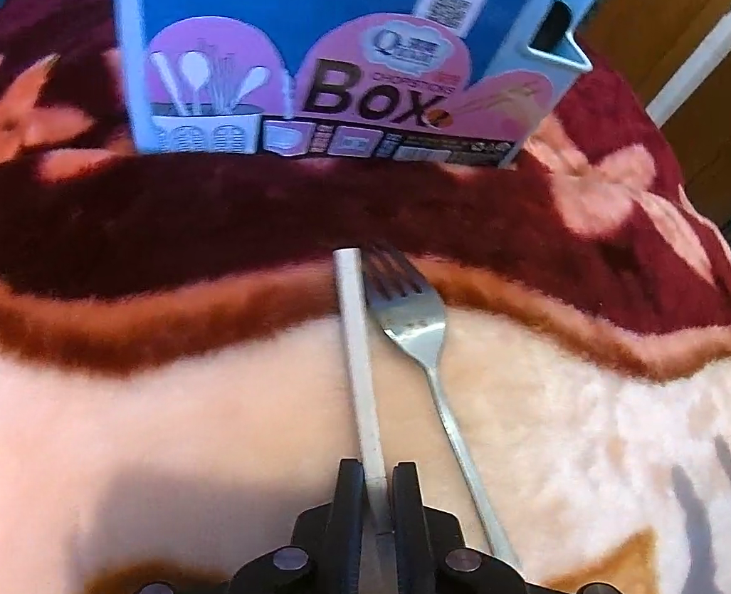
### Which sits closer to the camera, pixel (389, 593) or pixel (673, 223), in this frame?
pixel (389, 593)

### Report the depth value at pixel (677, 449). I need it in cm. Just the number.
15.2

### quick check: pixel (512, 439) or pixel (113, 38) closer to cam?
pixel (512, 439)

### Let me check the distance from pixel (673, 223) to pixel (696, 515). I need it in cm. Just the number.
18.2

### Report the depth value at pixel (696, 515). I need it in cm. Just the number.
13.7

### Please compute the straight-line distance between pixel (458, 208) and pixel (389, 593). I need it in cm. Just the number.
14.9

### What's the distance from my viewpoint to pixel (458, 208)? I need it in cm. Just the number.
18.3

